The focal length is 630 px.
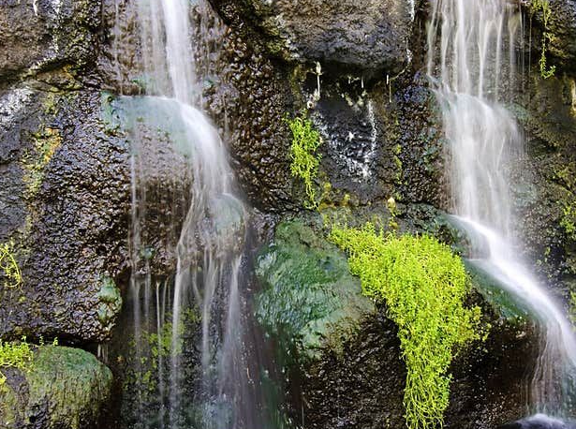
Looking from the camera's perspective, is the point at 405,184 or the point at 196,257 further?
the point at 405,184

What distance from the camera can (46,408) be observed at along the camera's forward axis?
3365 mm

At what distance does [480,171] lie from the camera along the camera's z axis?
535cm

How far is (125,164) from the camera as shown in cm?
398

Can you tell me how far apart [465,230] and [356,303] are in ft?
5.18

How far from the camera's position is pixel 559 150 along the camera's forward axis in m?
5.61

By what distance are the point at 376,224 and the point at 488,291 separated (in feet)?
3.31

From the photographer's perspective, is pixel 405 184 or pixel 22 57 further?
pixel 405 184

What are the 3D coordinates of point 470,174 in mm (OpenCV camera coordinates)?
(1553, -338, 5301)

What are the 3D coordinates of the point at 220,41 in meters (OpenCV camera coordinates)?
(-0.49, -1.26, 4.57)

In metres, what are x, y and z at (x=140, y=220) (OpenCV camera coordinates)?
(-0.93, 0.04, 4.05)

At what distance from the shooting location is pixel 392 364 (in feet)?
12.7

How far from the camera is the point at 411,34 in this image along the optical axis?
4.94 m

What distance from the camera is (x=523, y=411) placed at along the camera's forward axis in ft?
14.2

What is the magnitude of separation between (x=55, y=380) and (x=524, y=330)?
9.39 ft

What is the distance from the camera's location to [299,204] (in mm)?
4743

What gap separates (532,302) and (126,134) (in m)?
3.05

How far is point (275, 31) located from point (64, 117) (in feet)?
5.21

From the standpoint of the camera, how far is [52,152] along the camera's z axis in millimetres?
3919

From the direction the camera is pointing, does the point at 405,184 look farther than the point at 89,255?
Yes

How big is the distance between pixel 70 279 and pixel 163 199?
28.9 inches
